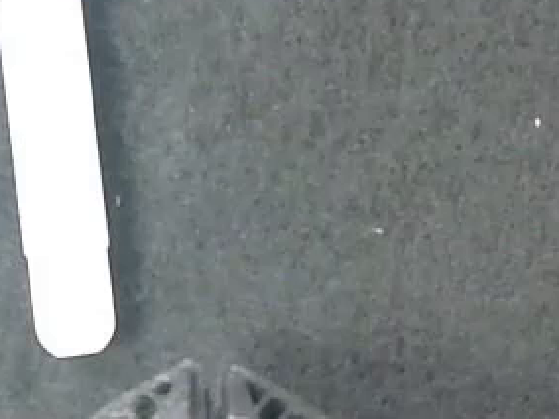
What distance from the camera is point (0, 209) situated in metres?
0.146

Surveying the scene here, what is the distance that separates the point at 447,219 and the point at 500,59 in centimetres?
2.8

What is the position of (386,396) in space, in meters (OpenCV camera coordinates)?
(0.017, 0.030, 0.143)

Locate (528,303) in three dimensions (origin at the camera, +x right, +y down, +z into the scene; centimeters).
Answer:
(4.0, 1.5, 14.4)

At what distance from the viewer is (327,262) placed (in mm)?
146

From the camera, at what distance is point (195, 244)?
0.479 ft

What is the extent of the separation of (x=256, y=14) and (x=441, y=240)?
0.048 m

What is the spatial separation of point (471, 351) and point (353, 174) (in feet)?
0.114

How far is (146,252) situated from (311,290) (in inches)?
1.09

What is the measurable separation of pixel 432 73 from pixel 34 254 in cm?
7.0

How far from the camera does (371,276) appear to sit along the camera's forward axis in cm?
14.5

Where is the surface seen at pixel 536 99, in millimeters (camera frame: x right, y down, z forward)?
(41, -18, 146)

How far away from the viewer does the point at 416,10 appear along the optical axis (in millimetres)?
150

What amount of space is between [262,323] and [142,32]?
0.171ft

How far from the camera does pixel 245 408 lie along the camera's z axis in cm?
11.9

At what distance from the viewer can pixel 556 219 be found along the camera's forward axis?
5.66 inches

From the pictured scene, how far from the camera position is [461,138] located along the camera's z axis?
148 mm

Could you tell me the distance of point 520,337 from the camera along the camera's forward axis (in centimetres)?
14.4
